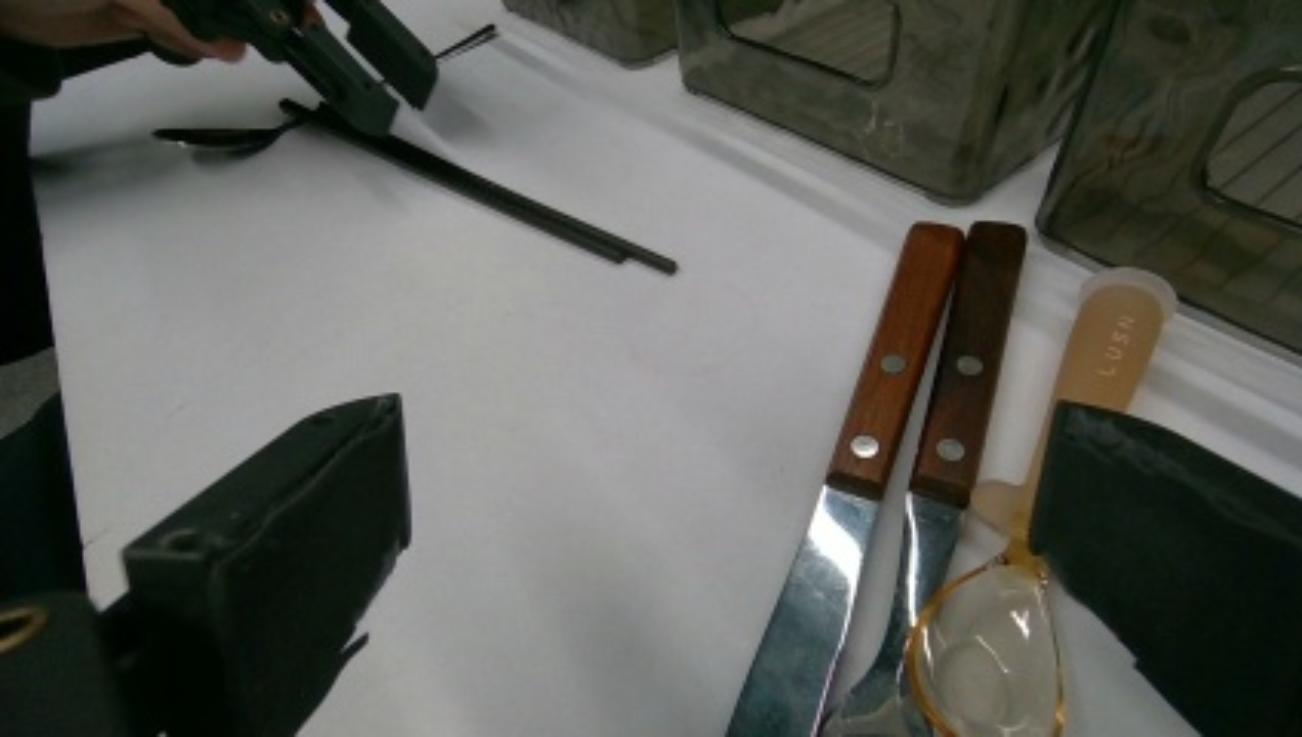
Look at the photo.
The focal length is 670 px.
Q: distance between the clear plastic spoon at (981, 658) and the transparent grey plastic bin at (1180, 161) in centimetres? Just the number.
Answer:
12.8
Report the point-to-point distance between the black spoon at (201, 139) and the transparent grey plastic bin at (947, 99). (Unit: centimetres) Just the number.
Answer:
33.4
